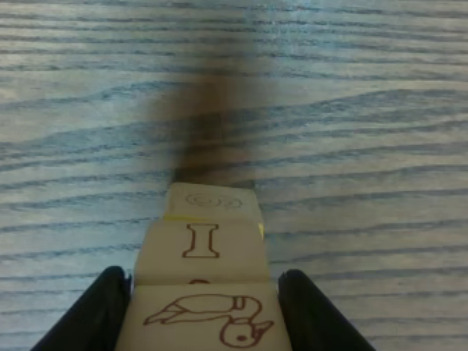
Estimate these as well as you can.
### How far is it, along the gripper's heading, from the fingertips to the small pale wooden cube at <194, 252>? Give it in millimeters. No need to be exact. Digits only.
13

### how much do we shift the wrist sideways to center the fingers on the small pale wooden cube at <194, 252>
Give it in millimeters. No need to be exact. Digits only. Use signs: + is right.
-5

